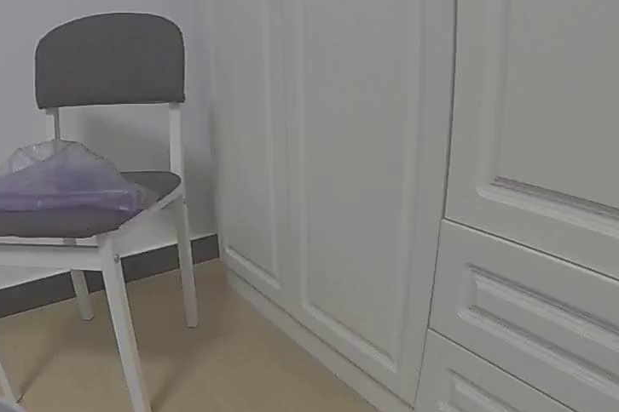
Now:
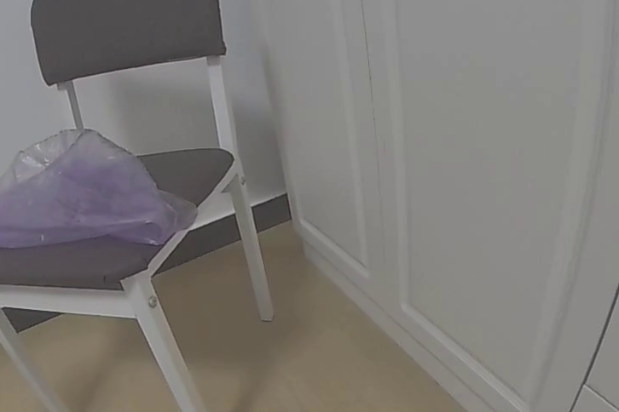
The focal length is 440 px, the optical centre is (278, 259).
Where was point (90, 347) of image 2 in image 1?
[34, 342]
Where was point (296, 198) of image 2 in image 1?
[224, 233]
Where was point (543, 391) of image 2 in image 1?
[404, 346]
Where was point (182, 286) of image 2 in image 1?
hidden
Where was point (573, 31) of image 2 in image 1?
[402, 87]
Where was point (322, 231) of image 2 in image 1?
[244, 254]
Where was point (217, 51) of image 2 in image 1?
[178, 99]
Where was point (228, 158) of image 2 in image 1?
[177, 179]
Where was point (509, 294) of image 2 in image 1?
[375, 272]
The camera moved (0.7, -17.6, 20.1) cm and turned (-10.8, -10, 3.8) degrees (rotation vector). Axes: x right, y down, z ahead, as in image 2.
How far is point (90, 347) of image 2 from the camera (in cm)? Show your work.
Match in image 1: (34, 342)
Lens distortion: too large to triangulate
Depth by eye ≈ 104.4 cm
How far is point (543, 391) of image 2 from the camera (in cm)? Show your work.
Match in image 1: (404, 346)
Lens distortion: too large to triangulate
Depth by eye ≈ 50.4 cm
